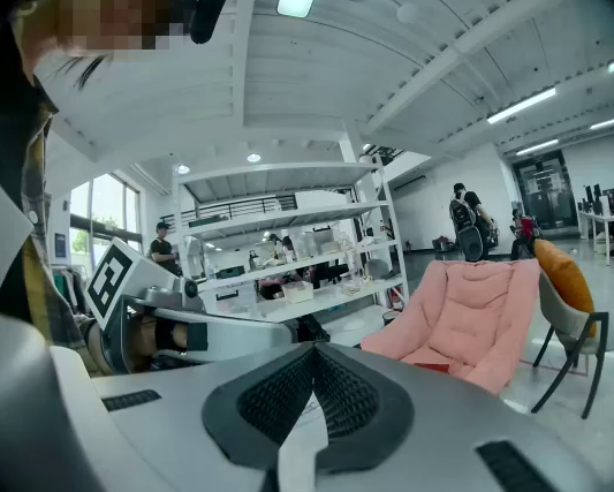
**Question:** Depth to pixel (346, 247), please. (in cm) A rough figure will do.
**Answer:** 155 centimetres

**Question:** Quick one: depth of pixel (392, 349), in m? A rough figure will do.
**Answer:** 0.72 metres

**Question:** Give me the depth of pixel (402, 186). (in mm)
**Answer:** 5196 millimetres

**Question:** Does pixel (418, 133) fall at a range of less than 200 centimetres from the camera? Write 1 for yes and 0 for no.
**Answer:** 0

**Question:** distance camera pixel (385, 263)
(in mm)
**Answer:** 1894 millimetres

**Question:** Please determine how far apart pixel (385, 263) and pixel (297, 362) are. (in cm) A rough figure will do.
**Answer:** 203 centimetres

